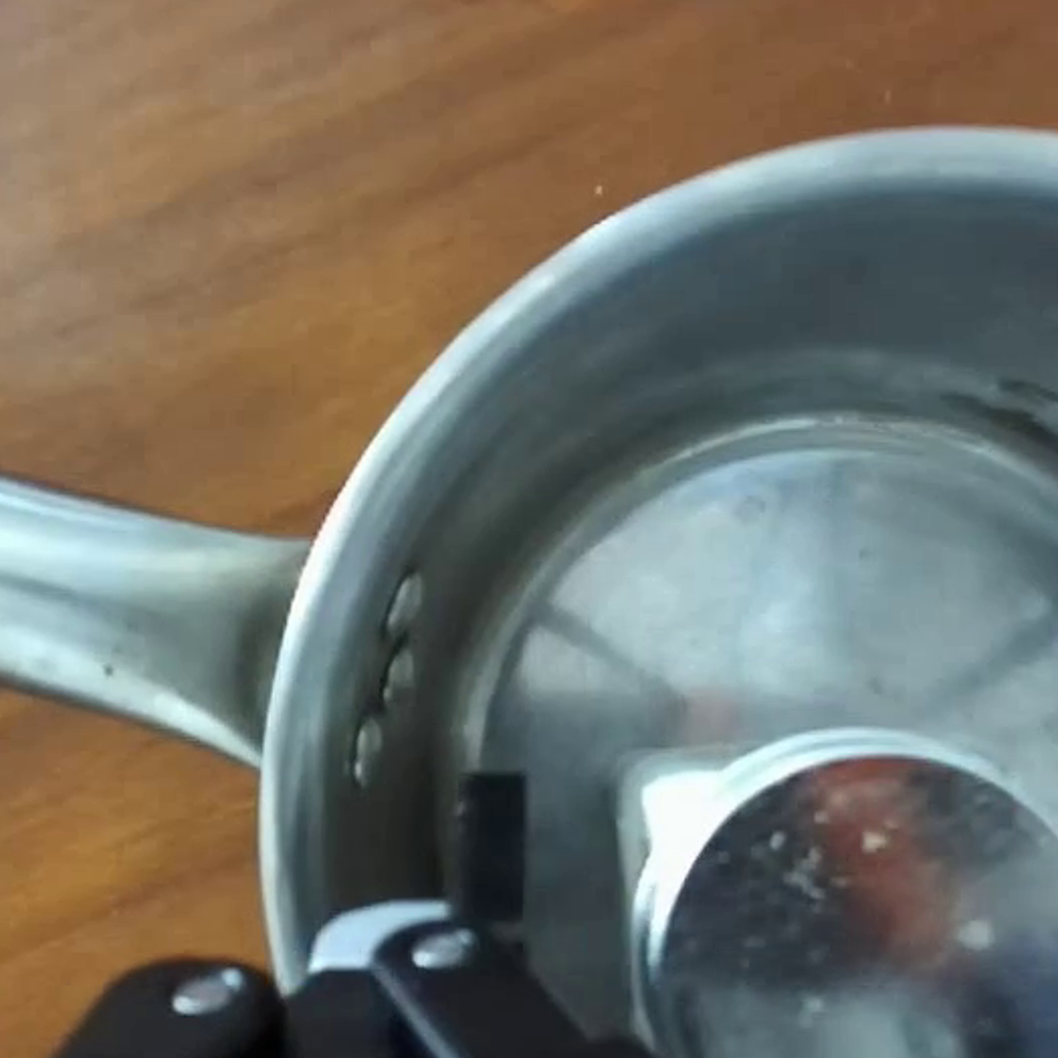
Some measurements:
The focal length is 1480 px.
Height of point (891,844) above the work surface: 4.4 inches
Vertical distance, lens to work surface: 9.8 inches
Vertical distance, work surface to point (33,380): 0.0 inches
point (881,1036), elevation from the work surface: 4.4 inches
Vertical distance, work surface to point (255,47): 0.0 inches
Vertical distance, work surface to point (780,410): 0.9 inches
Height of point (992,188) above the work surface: 3.3 inches
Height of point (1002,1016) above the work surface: 4.4 inches
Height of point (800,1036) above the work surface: 4.4 inches
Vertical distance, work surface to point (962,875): 4.4 inches
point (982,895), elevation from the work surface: 4.4 inches
